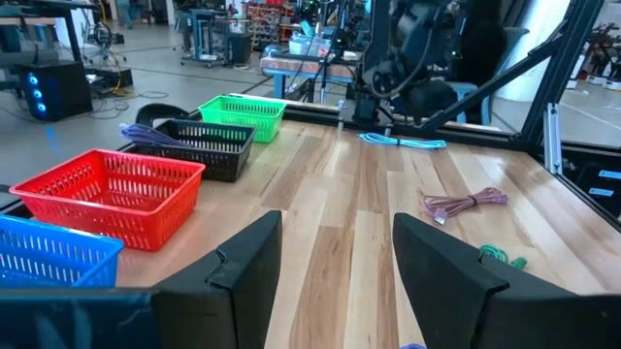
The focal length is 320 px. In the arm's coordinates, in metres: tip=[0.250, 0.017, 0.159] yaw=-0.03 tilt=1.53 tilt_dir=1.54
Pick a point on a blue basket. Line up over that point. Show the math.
Blue basket: pixel (54, 256)
Spot straight below the gripper: below the picture
Offset right in the picture ≈ -0.219 m
Offset up in the picture ≈ 0.122 m
Picture right, in the arm's axes = (cos(yaw), sin(yaw)) = (cos(-0.03), sin(-0.03)) = (1.000, -0.030)
Picture up, in the arm's axes = (-sin(yaw), cos(yaw)) = (0.030, 1.000)
Move = offset right * picture right + offset up * picture up = -0.219 * (1.000, -0.030) + 0.122 * (0.030, 1.000) = (-0.215, 0.129) m
New position = tip + move = (0.250, 0.017) + (-0.215, 0.129) = (0.035, 0.146) m
Distance to move = sqrt((-0.215)^2 + 0.129^2) = 0.251 m
Lined up already (within 0.02 m)? 0.251 >= 0.02, so no
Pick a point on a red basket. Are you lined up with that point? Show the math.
Red basket: pixel (121, 195)
Spot straight below the gripper: below the picture
Offset right in the picture ≈ -0.244 m
Offset up in the picture ≈ 0.265 m
Picture right, in the arm's axes = (cos(yaw), sin(yaw)) = (cos(-0.03), sin(-0.03)) = (1.000, -0.030)
Picture up, in the arm's axes = (-sin(yaw), cos(yaw)) = (0.030, 1.000)
Move = offset right * picture right + offset up * picture up = -0.244 * (1.000, -0.030) + 0.265 * (0.030, 1.000) = (-0.236, 0.272) m
New position = tip + move = (0.250, 0.017) + (-0.236, 0.272) = (0.014, 0.289) m
Distance to move = sqrt((-0.236)^2 + 0.272^2) = 0.360 m
Lined up (within 0.02 m)? 0.360 >= 0.02, so no
